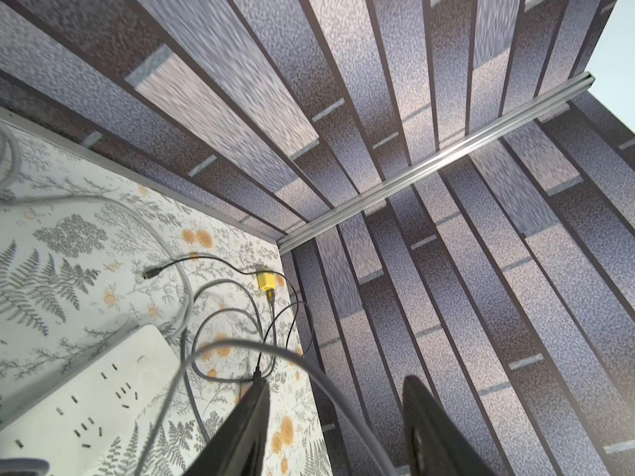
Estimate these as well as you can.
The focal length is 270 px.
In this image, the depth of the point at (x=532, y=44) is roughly 537 millimetres.
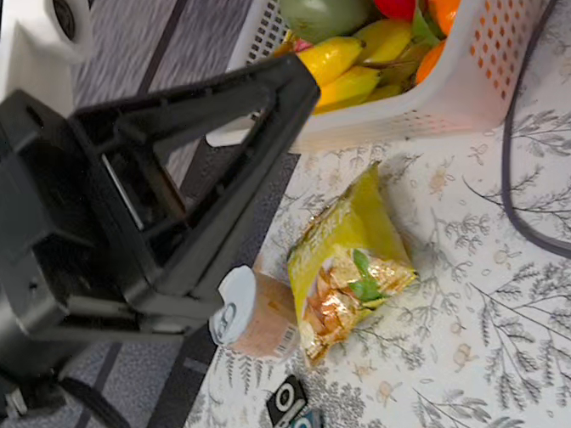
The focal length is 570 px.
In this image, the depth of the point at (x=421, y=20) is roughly 467 millimetres.
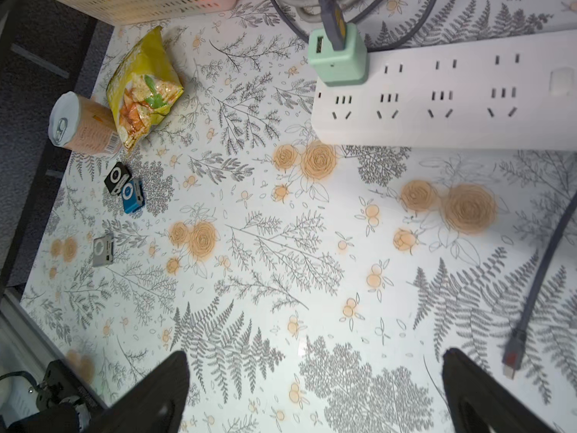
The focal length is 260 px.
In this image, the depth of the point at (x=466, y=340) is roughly 194 millimetres.
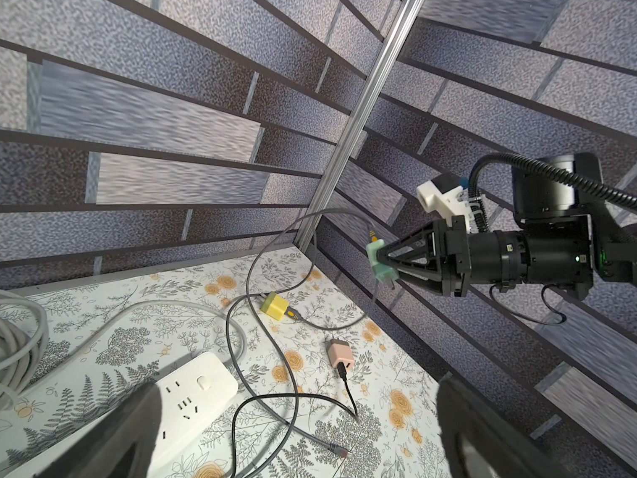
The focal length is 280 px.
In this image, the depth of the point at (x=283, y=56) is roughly 524 millimetres.
